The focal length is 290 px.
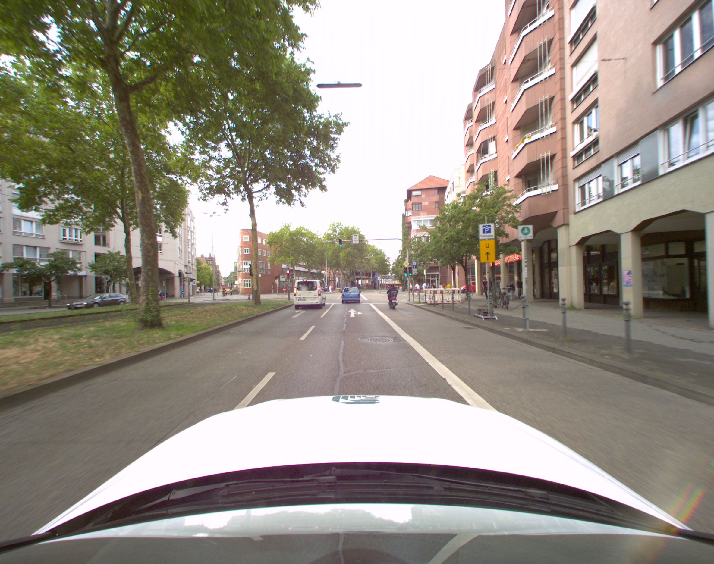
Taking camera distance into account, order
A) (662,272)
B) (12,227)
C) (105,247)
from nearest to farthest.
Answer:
(662,272)
(12,227)
(105,247)

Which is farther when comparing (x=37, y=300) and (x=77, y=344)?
(x=37, y=300)

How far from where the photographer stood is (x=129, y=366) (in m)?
5.68

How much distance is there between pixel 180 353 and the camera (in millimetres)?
6745

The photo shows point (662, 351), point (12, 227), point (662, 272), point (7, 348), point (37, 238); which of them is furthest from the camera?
point (37, 238)

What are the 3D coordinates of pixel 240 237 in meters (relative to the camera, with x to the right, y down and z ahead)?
(-31.53, -11.77, 78.75)

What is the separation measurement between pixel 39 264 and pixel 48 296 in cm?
634

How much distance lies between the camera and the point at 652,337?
7.19 metres

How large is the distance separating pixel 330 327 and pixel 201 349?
465 cm

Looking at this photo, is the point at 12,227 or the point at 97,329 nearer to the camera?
the point at 97,329

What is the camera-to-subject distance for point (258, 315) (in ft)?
46.5

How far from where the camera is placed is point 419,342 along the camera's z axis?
780 cm

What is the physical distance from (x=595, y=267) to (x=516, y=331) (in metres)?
13.0

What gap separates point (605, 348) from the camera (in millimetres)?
6199

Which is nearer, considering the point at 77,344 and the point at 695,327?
the point at 77,344

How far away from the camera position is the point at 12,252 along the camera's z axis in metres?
29.2

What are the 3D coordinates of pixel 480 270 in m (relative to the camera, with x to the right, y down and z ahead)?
(14.29, -1.29, 34.19)

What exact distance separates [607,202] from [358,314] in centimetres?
1157

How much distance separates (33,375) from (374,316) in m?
11.4

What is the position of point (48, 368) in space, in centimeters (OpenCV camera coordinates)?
(-529, 147, 490)

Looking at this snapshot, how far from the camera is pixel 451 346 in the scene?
24.1 ft

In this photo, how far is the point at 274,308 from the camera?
18.2 metres

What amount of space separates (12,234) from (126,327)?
3476cm
